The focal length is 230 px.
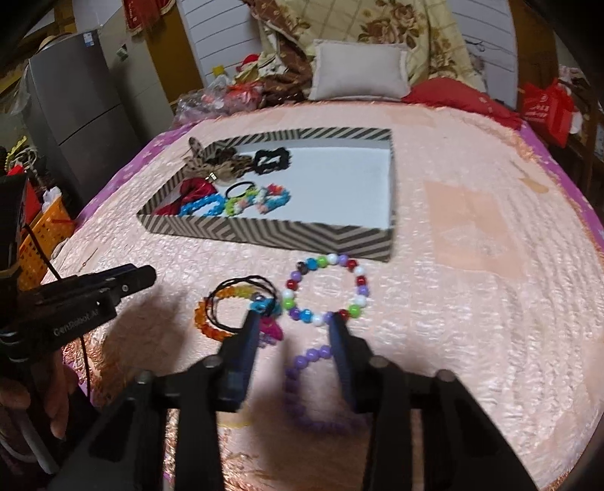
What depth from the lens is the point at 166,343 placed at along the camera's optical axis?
0.575 ft

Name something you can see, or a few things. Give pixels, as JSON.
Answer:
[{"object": "purple bracelet", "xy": [302, 377]}, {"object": "hair tie", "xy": [242, 298]}]

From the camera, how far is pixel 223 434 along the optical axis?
0.390 ft

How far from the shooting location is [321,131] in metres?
0.323

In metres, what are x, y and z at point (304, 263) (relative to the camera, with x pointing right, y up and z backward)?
(0.011, -0.005, -0.197)

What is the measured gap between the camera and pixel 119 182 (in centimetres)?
56.1

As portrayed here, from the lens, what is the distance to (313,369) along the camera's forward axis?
0.466 ft

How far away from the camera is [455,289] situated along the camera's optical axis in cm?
15.2

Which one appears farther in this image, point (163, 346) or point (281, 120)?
point (281, 120)

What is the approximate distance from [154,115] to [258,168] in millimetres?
1637

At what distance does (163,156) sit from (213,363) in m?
0.684

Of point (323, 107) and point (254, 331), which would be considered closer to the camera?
point (254, 331)

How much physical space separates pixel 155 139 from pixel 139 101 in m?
1.030

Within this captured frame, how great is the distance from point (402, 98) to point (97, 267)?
3.259ft

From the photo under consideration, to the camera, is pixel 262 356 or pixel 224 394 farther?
pixel 262 356

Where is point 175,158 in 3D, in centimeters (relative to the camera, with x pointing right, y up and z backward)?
(-30.8, 26.5, -51.8)

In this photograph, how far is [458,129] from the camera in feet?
1.118

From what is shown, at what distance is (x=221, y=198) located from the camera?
0.957 ft
